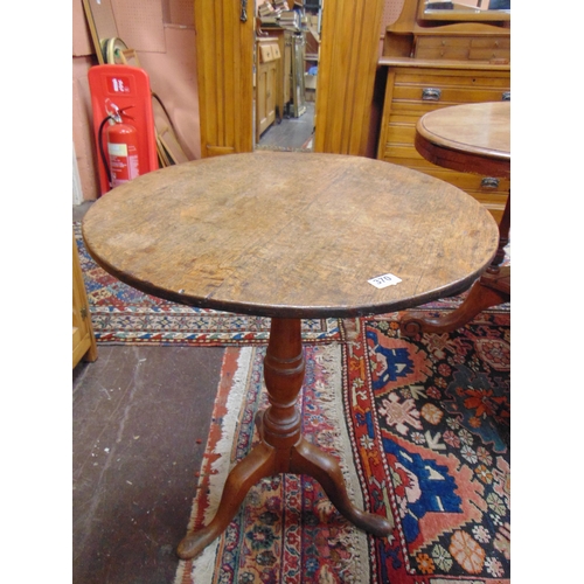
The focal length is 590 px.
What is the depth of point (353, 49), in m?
2.587
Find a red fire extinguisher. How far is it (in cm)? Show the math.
Location: (119, 148)
Edges: (117, 108), (123, 183)
Size in the image = sqrt((123 - 117)**2 + (183 - 108)**2) = 75 px
Actual size ~ 35.0 cm
Distance = focal length * actual size / size in the image = 590 * 35.0 / 75 = 275.3 cm
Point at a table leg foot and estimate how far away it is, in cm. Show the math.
Location: (230, 499)
Edges: (185, 558), (270, 447)
Size in the image = sqrt((270 - 185)**2 + (558 - 447)**2) = 140 px
Actual size ~ 31.8 cm
Distance = focal length * actual size / size in the image = 590 * 31.8 / 140 = 134.0 cm
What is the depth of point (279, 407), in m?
1.334
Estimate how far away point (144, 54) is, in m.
3.025
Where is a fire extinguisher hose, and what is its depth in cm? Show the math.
Location: (102, 147)
Edges: (104, 118), (109, 183)
Size in the image = sqrt((109 - 104)**2 + (183 - 118)**2) = 65 px
Actual size ~ 31.5 cm
Distance = focal length * actual size / size in the image = 590 * 31.5 / 65 = 285.9 cm
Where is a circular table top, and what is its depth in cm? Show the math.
Location: (290, 236)
Edges: (83, 229), (496, 240)
Size in the image = sqrt((496 - 83)**2 + (240 - 229)**2) = 413 px
Actual size ~ 78.5 cm
Distance = focal length * actual size / size in the image = 590 * 78.5 / 413 = 112.1 cm
